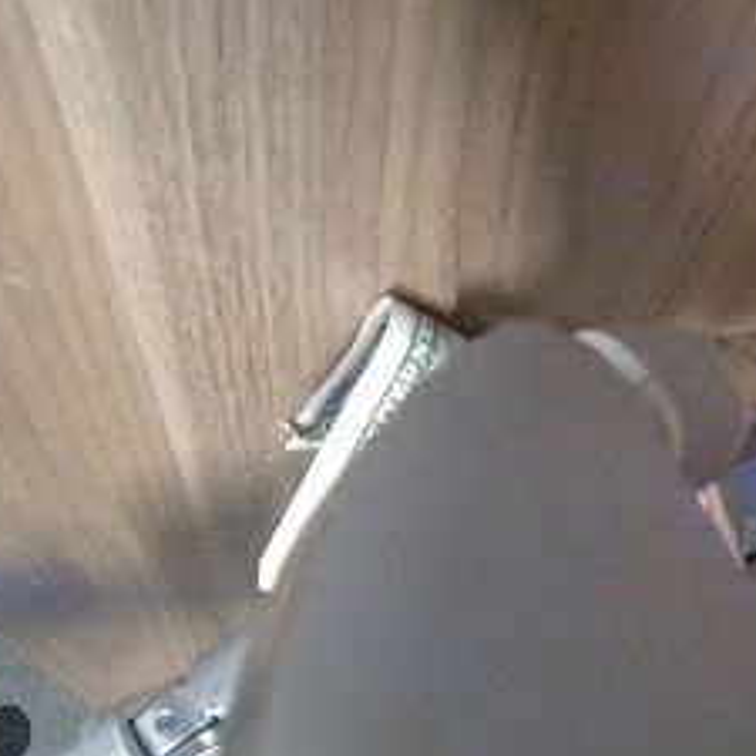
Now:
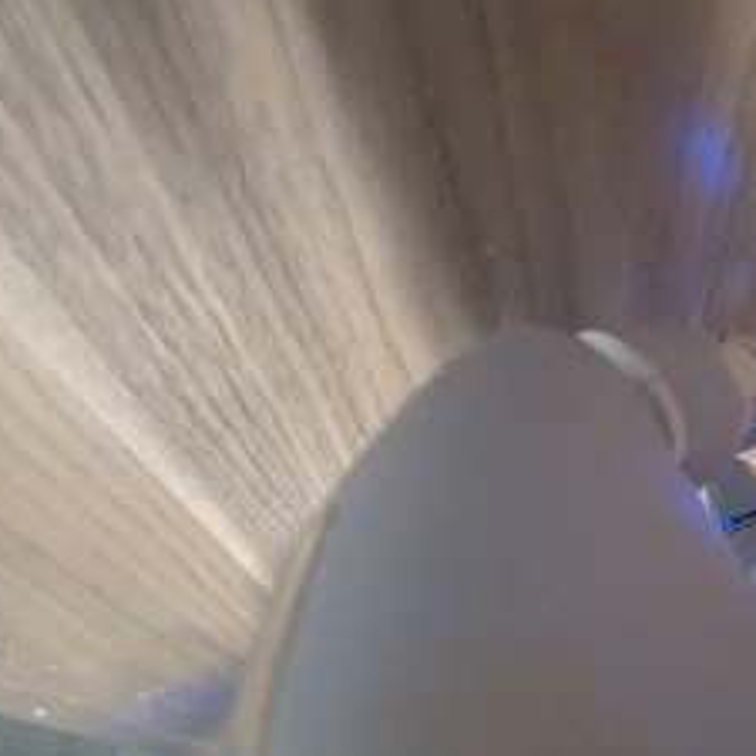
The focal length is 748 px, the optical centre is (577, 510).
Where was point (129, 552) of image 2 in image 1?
[101, 451]
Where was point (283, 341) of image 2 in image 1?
[300, 334]
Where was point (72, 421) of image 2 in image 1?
[117, 340]
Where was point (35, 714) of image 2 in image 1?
out of view
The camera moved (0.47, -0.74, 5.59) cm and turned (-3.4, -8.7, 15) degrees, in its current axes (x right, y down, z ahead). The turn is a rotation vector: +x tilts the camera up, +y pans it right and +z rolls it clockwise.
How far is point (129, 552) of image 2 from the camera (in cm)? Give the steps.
Match in image 1: (101, 451)
Lens distortion: small
Corrected for the turn = (101, 451) rotated by (3.4, 8.7, -15) degrees = (241, 515)
Shift in x = 241 - 129 = 112 px
Pixels from centre = 241 - 577 = -336 px
Depth = (focal length * move right - pixels from centre * move ahead) / shift = (748 * 0.47 - (-336) * 5.59) / 112 = (351.56 - (-1878.24)) / 112 = 2229.8 / 112 = 19.9 cm
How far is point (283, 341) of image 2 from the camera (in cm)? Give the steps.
Match in image 1: (300, 334)
Lens distortion: small, but non-square pixels can throw off triangulation
Depth by eye: about 14.3 cm
